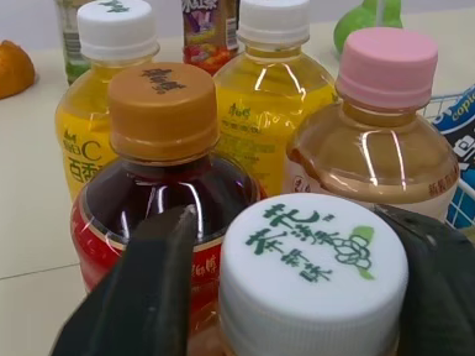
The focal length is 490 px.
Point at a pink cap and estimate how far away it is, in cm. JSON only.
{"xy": [386, 68], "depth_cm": 14.4}
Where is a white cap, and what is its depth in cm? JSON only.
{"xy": [312, 265], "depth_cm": 7.6}
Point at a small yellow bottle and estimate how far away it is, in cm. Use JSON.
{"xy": [119, 25], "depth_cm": 17.8}
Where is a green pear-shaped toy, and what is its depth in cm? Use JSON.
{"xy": [359, 17], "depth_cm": 51.3}
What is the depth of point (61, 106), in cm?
19.8
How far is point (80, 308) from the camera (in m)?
0.069
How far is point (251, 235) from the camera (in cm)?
8.2
